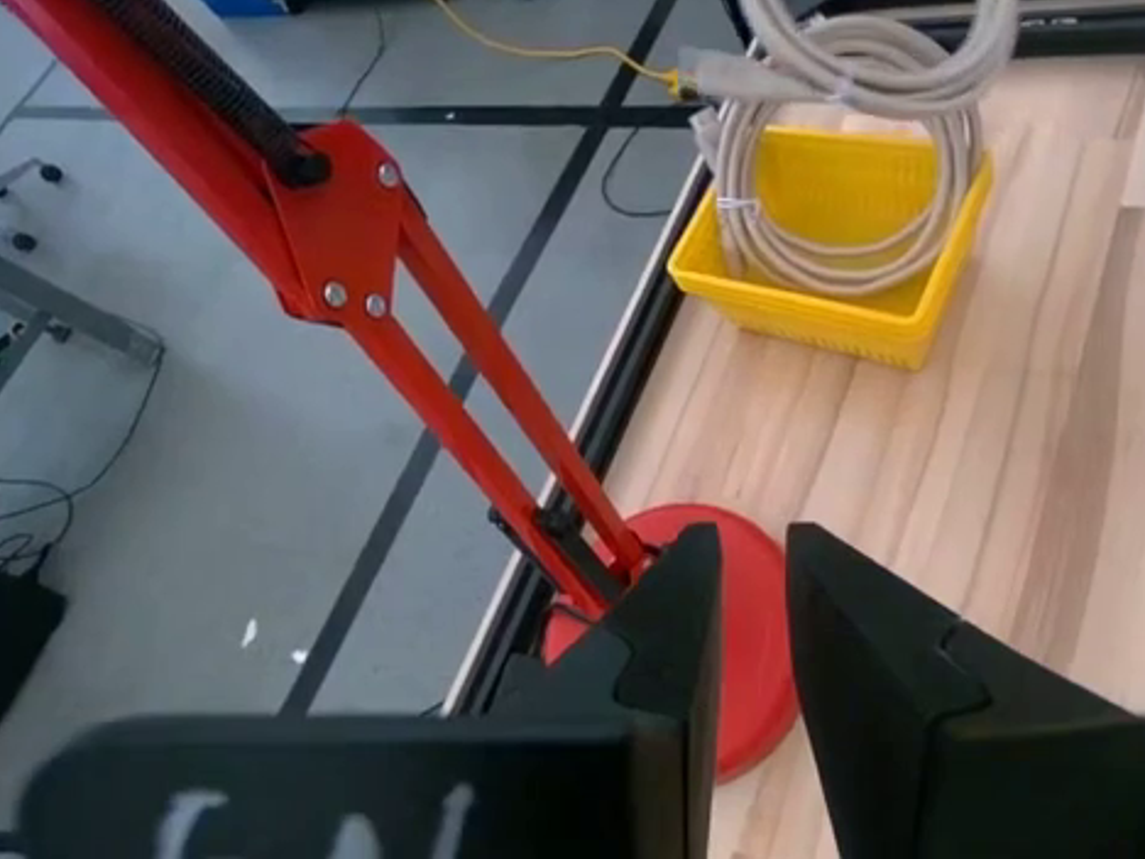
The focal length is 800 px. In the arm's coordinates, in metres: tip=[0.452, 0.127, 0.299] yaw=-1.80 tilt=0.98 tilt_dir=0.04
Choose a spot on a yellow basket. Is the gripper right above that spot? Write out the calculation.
Yellow basket: at (825, 319)
Going straight down, the gripper lands at: (969, 823)
Error right in the image ≈ -0.021 m
Error up in the image ≈ 0.231 m
Image right, in the arm's axes = (cos(yaw), sin(yaw)) = (cos(-1.80), sin(-1.80)) = (-0.227, -0.974)
Image up, in the arm's axes = (-sin(yaw), cos(yaw)) = (0.974, -0.227)
Move = error right × image right + error up × image up = -0.021 × (-0.227, -0.974) + 0.231 × (0.974, -0.227) = (0.230, -0.032) m
Goal = tip + move = (0.452, 0.127) + (0.230, -0.032) = (0.682, 0.095) m
Distance to move = √(0.230² + (-0.032)²) = 0.232 m
Lined up (within 0.02 m)? 0.232 ≥ 0.02, so no
